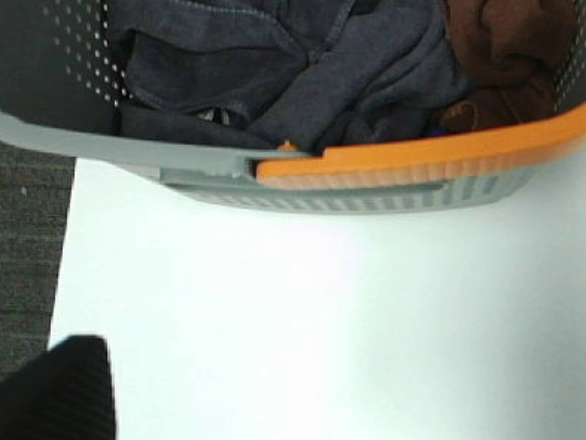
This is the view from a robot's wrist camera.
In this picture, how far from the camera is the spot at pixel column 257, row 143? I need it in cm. roughly 37.3 centimeters
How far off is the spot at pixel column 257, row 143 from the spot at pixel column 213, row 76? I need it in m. roughly 0.057 meters
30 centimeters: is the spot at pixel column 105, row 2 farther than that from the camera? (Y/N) Y
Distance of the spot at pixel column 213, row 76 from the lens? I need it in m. roughly 0.405 meters
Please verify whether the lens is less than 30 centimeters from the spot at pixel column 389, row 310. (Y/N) N
